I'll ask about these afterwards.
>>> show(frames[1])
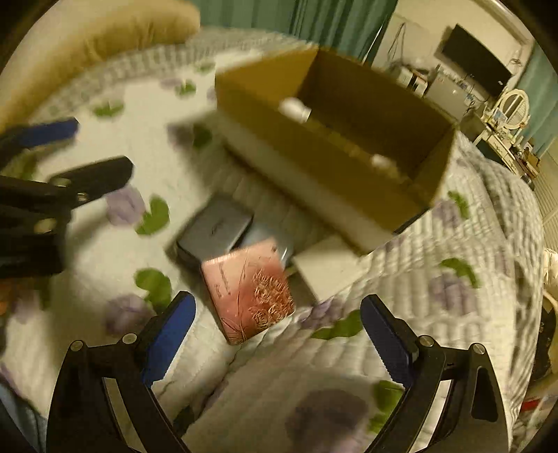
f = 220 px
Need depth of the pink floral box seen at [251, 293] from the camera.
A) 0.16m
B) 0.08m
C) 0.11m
A

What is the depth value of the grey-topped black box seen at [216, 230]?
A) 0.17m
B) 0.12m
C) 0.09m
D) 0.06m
A

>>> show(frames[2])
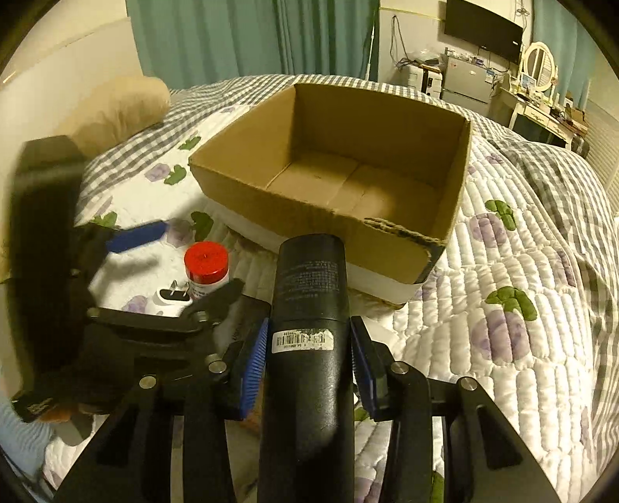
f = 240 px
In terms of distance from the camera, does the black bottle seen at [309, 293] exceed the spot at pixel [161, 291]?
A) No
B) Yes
A

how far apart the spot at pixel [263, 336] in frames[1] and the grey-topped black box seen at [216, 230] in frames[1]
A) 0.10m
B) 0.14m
A

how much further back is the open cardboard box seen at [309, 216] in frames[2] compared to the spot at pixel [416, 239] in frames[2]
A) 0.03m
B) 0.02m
A

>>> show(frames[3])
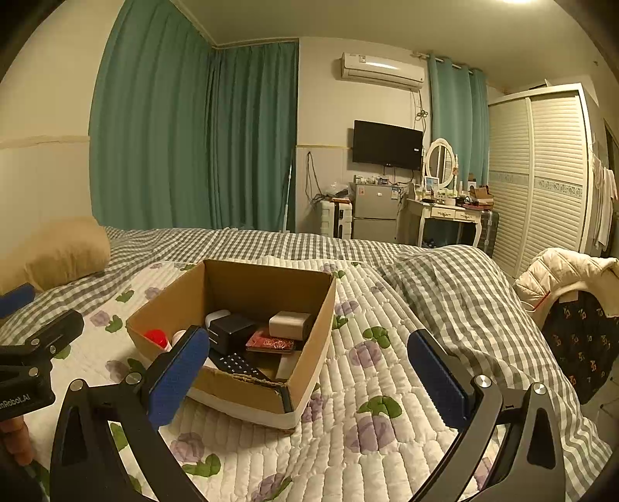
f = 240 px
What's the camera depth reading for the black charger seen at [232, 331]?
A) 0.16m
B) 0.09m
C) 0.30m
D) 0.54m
C

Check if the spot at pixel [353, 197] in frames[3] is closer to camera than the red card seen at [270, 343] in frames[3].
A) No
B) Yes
A

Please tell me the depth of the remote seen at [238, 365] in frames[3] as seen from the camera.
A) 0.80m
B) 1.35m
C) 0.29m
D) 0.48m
C

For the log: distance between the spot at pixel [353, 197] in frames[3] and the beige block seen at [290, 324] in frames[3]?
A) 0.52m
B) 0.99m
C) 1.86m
C

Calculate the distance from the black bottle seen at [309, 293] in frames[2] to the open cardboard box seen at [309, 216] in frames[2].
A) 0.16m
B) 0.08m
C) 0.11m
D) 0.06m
D

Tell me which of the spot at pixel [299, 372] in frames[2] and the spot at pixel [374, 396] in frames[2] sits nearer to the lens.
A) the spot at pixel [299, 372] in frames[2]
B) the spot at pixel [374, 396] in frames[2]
B

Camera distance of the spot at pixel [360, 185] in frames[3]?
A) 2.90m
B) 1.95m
B

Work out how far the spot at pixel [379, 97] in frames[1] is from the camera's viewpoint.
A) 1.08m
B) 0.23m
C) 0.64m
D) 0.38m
B

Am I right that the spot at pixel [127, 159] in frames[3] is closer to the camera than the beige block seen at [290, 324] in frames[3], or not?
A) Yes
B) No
B

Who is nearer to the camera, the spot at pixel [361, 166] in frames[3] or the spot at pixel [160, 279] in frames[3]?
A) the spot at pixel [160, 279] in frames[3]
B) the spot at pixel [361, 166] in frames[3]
A

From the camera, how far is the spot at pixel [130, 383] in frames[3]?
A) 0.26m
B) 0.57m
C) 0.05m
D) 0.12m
C

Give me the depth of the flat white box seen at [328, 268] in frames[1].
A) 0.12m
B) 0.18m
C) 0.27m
B

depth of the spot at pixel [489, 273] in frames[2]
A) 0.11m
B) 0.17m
B

